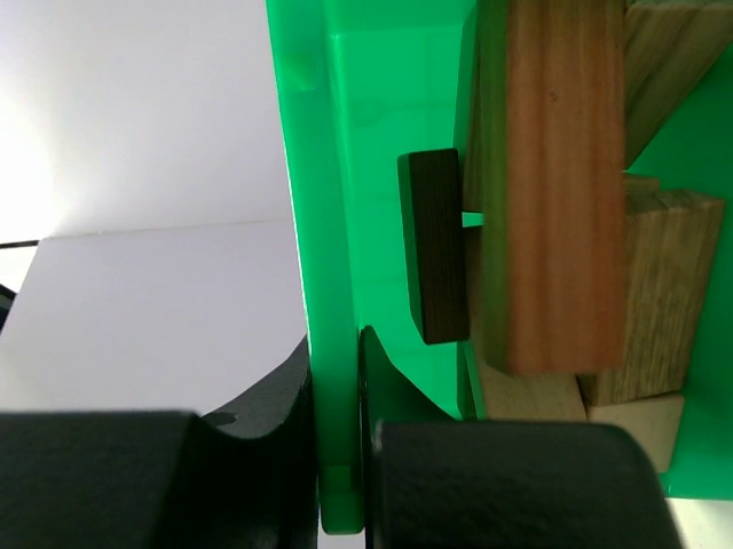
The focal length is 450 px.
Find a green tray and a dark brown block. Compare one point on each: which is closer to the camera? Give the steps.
Green tray: at (368, 68), depth ≈ 16.0 cm
Dark brown block: at (428, 174), depth ≈ 12.0 cm
Compare the depths: 12.0 < 16.0
Answer: dark brown block
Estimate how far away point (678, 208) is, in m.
0.114
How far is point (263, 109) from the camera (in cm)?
59.6
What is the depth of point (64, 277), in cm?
77.2
